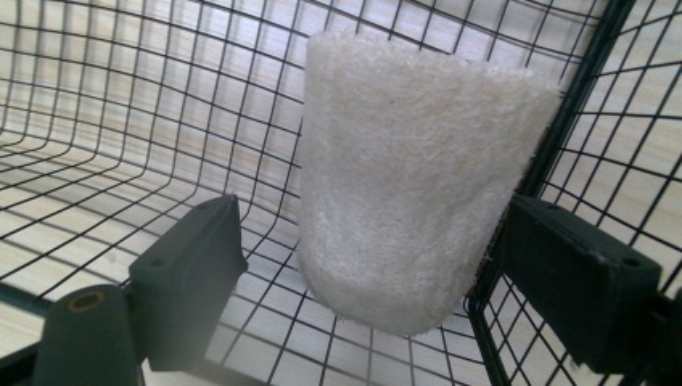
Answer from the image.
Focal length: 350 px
The real-world distance between the surface at [563, 61] and the white fuzzy sponge-like block near [410, 185] is approximately 92 mm.
The camera sees the white fuzzy sponge-like block near [410, 185] at a depth of 81 mm.
The camera depth at the surface at [563, 61] is 126 mm.
The estimated depth of the surface at [235, 100] from the camera is 149 mm.
Seen from the camera, the surface at [427, 200] lies at a depth of 82 mm.
In camera coordinates, the surface at [372, 288] has a depth of 91 mm.
